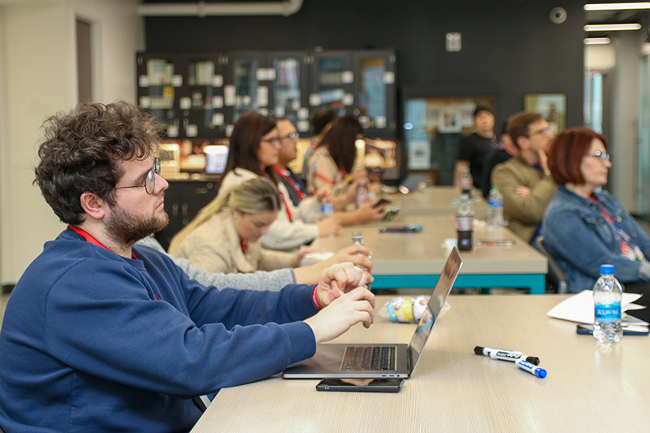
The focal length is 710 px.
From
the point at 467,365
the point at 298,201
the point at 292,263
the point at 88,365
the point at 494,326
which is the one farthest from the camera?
the point at 298,201

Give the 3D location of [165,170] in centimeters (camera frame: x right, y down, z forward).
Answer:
(-207, -60, 917)

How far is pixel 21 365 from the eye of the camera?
4.73 ft

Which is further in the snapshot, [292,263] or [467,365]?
[292,263]

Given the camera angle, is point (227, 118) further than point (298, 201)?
Yes

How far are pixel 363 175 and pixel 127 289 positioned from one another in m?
4.87

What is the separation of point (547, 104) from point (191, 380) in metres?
8.99

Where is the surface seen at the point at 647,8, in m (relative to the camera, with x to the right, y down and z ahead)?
(4.57, -2.94, 10.01)

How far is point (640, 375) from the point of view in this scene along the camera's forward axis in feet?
5.18

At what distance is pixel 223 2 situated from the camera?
31.0 feet

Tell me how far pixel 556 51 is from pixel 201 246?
25.9 ft

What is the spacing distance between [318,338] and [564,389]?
53 centimetres

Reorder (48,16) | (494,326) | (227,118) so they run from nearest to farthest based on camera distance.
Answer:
(494,326)
(48,16)
(227,118)

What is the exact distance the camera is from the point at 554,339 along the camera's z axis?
1.90 metres

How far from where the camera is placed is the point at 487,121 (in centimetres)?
809

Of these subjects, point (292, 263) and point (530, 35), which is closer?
point (292, 263)

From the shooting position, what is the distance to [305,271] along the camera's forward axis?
240 centimetres

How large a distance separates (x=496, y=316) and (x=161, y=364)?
1146mm

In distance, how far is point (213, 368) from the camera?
146 centimetres

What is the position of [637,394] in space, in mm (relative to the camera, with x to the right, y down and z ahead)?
(644, 367, 1460)

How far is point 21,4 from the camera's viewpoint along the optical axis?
278 inches

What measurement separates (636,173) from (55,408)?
12252 mm

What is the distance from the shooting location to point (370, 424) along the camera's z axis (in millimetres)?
1318
